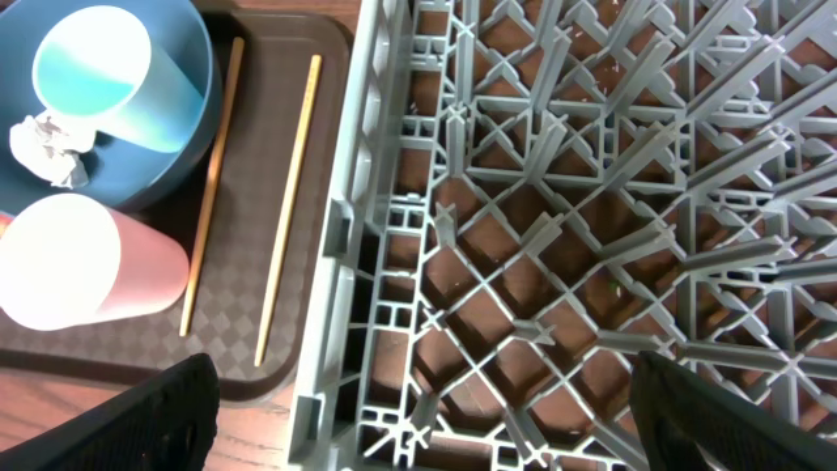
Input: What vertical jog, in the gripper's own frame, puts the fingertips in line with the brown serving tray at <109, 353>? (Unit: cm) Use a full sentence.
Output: In the end effector's frame, the vertical correction needed to align with the brown serving tray at <109, 353> is 13.7 centimetres down.
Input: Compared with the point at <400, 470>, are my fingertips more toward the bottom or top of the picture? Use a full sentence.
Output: The fingertips are closer to the top edge than the point at <400, 470>.
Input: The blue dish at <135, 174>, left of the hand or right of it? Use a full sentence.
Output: To bring the tool in line with the blue dish at <135, 174>, nudge it left.
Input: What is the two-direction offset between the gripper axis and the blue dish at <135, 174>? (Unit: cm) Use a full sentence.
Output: The in-plane displacement from the gripper axis to the blue dish at <135, 174> amounts to 22.3 centimetres to the left and 2.5 centimetres down.
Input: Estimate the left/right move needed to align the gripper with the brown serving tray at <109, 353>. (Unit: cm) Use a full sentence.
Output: The left/right gap between the gripper fingers and the brown serving tray at <109, 353> measures 22.5 centimetres to the left.
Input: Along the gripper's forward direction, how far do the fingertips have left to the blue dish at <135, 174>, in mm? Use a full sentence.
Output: To be level with the blue dish at <135, 174>, the gripper must still advance 249 millimetres.
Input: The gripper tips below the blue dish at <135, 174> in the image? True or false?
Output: True.
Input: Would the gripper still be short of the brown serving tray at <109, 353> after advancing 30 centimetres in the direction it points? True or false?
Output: False
